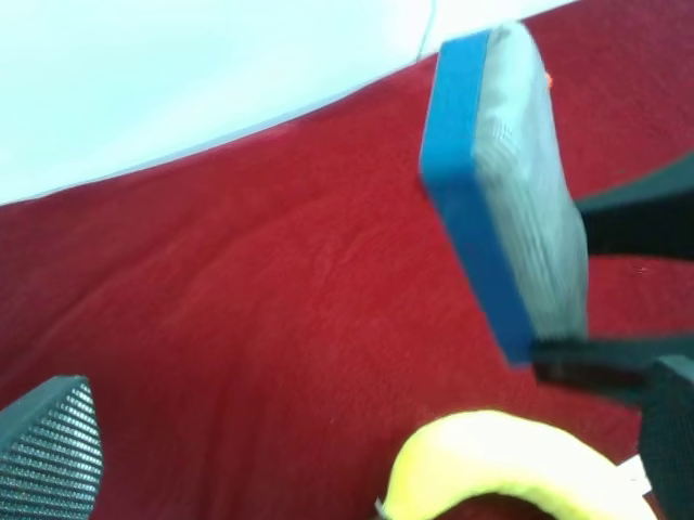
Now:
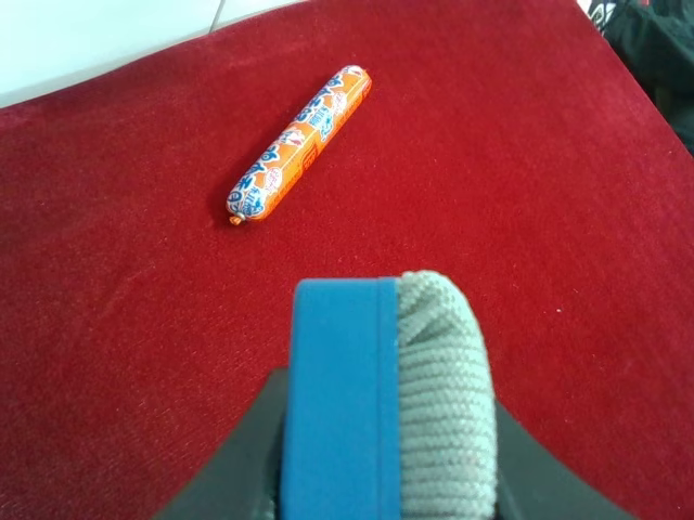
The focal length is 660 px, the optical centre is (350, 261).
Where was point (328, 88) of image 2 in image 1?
hidden
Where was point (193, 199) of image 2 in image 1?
[406, 180]
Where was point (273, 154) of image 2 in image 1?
hidden
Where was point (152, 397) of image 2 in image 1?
[381, 317]
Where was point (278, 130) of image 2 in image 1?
hidden
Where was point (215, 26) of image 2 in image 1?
[419, 57]
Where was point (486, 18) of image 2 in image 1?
[663, 24]
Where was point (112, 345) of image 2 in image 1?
[351, 280]
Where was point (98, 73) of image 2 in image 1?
[334, 99]
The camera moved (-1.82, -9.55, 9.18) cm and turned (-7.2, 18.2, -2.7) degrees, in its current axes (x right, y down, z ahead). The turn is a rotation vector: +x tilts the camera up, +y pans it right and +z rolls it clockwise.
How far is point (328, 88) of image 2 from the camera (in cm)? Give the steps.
Match in image 1: hidden, so can't triangulate
Estimated depth: about 48.4 cm
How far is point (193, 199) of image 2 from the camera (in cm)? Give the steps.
Match in image 1: (406, 180)
Lens distortion: small
Corrected for the turn = (406, 180) rotated by (7.2, -18.2, 2.7) degrees = (198, 88)
Shift in y = 88 - 199 = -111 px
Pixels from centre = 88 - 261 = -173 px
Depth = (focal length * move down - pixels from centre * move ahead) / shift = (660 * (-9.55) - (-173) * 9.18) / (-111) = (-6303 - (-1588.14)) / (-111) = -4714.86 / (-111) = 42.5 cm
